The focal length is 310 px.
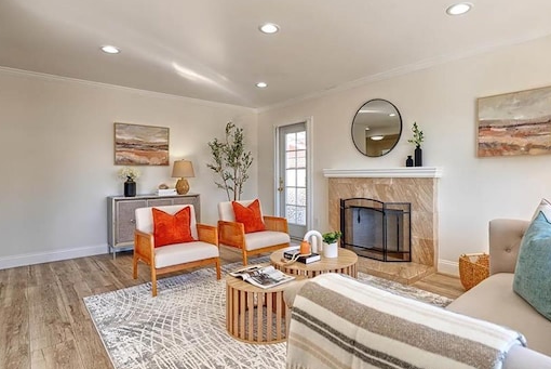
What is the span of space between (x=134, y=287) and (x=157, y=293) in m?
0.39

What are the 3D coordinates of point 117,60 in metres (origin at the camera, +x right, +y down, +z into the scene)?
(-1.77, -1.41, 3.69)

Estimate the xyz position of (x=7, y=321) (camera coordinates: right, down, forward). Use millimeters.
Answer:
(-2063, 1057, 2683)

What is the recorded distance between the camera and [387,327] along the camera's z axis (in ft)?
2.51

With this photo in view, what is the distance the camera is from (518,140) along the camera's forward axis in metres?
2.80

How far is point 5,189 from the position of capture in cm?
423

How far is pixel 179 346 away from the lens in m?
2.18

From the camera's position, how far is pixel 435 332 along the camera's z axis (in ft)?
2.27

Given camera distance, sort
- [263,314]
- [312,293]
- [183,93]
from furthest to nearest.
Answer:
[183,93] > [263,314] > [312,293]

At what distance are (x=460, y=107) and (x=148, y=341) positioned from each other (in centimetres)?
357

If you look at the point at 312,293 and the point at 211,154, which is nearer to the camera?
the point at 312,293

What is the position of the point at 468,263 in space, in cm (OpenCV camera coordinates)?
(179, 73, 278)

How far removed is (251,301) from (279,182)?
3700mm

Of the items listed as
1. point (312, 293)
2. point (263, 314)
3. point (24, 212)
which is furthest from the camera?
point (24, 212)

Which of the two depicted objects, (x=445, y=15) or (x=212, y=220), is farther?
(x=212, y=220)

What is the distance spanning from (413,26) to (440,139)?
53.2 inches

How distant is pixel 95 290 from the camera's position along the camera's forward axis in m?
3.31

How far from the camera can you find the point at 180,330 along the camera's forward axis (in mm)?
2394

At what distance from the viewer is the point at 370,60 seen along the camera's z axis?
3477 millimetres

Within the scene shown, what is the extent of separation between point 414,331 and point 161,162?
503 cm

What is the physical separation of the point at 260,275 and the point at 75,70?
3645 millimetres

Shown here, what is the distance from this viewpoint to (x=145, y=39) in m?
3.10

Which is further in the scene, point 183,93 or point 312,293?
point 183,93
